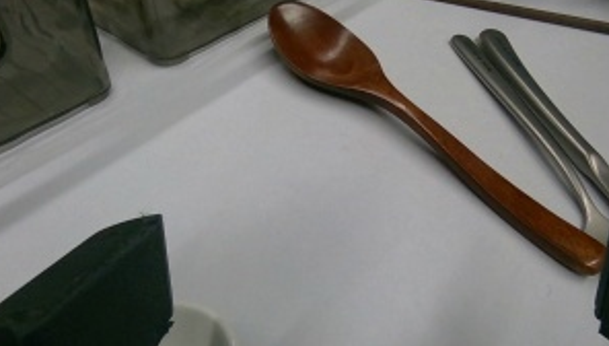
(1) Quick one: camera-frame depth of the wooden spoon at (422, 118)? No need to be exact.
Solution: 0.18 m
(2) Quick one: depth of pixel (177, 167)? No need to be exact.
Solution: 0.17 m
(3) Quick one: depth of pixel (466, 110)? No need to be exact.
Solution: 0.21 m
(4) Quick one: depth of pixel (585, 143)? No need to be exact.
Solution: 0.19 m
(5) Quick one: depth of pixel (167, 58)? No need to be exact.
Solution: 0.21 m
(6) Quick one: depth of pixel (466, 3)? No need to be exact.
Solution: 0.28 m
